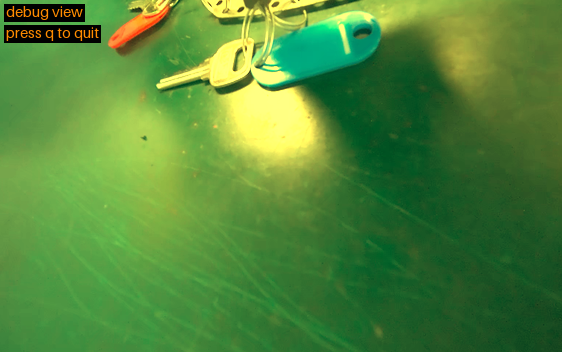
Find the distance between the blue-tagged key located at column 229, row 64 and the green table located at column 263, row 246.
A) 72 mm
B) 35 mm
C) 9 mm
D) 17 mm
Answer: A) 72 mm
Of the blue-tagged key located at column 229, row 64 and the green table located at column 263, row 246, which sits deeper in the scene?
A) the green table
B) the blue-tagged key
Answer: B) the blue-tagged key
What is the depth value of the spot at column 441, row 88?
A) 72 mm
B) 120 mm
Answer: A) 72 mm
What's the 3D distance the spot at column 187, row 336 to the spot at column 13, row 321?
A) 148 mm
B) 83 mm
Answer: B) 83 mm
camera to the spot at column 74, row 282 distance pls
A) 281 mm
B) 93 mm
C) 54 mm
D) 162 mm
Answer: B) 93 mm
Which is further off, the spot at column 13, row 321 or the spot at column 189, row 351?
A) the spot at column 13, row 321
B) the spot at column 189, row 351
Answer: A) the spot at column 13, row 321
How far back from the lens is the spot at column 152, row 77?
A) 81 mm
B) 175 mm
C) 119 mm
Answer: C) 119 mm
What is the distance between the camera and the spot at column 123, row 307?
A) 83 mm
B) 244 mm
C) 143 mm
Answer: A) 83 mm
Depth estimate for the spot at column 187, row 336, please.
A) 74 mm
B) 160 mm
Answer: A) 74 mm
